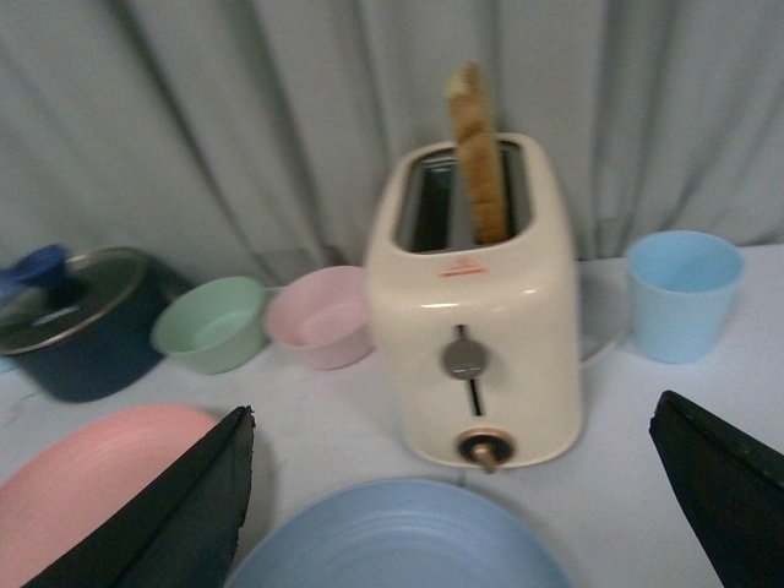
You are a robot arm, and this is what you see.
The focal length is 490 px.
Which way in the onboard image, up or down, gets the tool pointing at the blue plate @ (390,533)?
(1) up (2) down
(2) down
Lateral shift needed to align the end effector with the pink plate @ (75,484)?
(1) 28 cm to the left (2) 28 cm to the right
(1) 28 cm to the left
Give the horizontal offset in the image from the fingertips to the blue cup @ (684,272).
(1) 22 cm to the left (2) 22 cm to the right
(2) 22 cm to the right
gripper has to go right for the blue plate @ (390,533)?
(1) No (2) Yes
(1) No
If I want the jaws centered on the pink plate @ (75,484) vertically in the wrist view, how far up or down do I go?
(1) 27 cm down (2) 27 cm up
(1) 27 cm down
Advance the TCP 20 cm along its approach direction: would it remain short of the blue plate @ (390,533)?
(1) Yes (2) No
(2) No
Ignoring left-right and up-down, how far ahead of the fingers along the tool axis is the blue cup @ (684,272)?
(1) 26 cm (2) 38 cm
(1) 26 cm
